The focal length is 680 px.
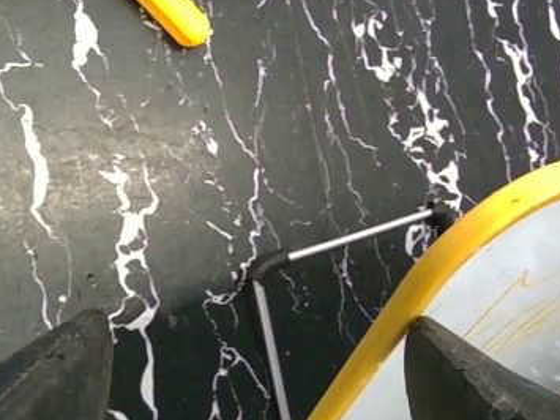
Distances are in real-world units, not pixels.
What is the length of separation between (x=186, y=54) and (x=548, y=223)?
0.864ft

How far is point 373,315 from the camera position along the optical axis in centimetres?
41.5

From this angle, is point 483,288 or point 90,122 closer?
point 483,288

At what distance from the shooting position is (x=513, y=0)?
51.2cm

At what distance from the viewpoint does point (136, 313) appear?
336mm

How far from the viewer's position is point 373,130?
429 millimetres

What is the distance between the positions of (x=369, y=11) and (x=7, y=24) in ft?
0.73

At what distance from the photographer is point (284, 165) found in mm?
392

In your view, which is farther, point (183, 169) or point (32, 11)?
point (183, 169)

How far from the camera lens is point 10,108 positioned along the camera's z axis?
0.31 m

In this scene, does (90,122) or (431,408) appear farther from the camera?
(90,122)

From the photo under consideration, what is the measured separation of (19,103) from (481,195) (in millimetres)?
307

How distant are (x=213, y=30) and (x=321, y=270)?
148 mm

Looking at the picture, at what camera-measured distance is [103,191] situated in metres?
0.33

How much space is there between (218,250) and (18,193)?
10.6cm

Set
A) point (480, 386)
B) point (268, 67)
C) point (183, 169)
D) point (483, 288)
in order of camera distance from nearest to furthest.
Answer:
1. point (480, 386)
2. point (483, 288)
3. point (183, 169)
4. point (268, 67)

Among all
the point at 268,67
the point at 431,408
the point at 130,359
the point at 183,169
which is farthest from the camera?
the point at 268,67

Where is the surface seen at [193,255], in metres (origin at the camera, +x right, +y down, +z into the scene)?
(-0.046, 0.024, 0.356)

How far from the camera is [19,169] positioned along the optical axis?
31.3 cm

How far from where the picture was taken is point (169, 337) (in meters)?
0.34

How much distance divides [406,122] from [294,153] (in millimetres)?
91

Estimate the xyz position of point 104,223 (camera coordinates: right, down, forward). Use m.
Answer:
(-0.086, 0.007, 0.332)

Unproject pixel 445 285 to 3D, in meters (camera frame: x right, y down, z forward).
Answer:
(0.032, 0.015, 0.134)
